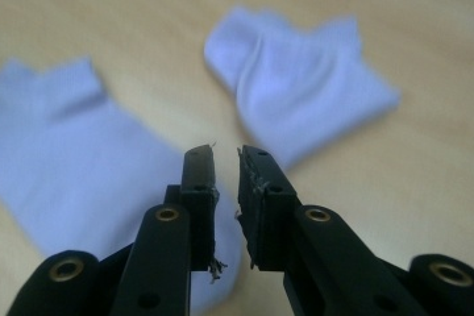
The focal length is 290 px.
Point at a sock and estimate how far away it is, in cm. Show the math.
Pixel: (37, 134)
Opposite edges: (10, 211), (112, 100)
Span in the image = sqrt((112 - 10)^2 + (211 - 100)^2) = 151 px
Physical span ≈ 8.0 cm
Distance from the camera = focal length * physical span / span in the image = 290 * 8.0 / 151 = 15.4 cm
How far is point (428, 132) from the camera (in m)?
0.17
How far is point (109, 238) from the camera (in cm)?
13.6
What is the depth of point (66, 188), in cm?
14.9
